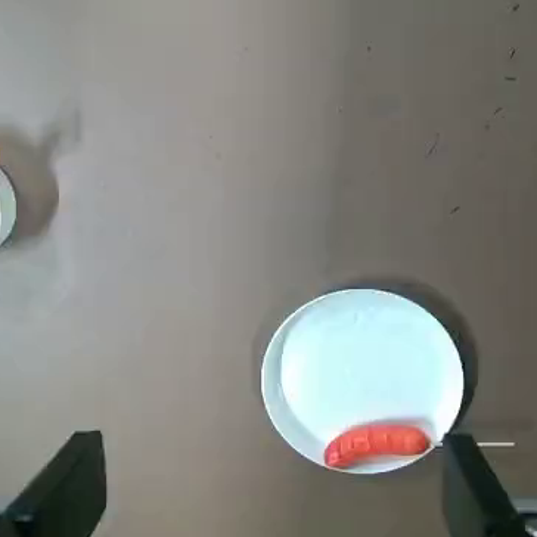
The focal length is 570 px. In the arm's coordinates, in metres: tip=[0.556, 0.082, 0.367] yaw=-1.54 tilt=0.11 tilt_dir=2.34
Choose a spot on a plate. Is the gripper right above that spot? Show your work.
Plate: at (362, 363)
Spot straight below the gripper: (334, 221)
Error right in the image ≈ 0.026 m
Error up in the image ≈ -0.133 m
Image right, in the arm's axes = (cos(yaw), sin(yaw)) = (cos(-1.54), sin(-1.54)) = (0.031, -1.000)
Image up, in the arm's axes = (-sin(yaw), cos(yaw)) = (1.000, 0.031)
Move = error right × image right + error up × image up = 0.026 × (0.031, -1.000) + (-0.133) × (1.000, 0.031) = (-0.132, -0.030) m
New position = tip + move = (0.556, 0.082) + (-0.132, -0.030) = (0.424, 0.052) m
Distance to move = √((-0.132)² + (-0.030)²) = 0.135 m
Lined up (within 0.02 m)? 0.135 ≥ 0.02, so no
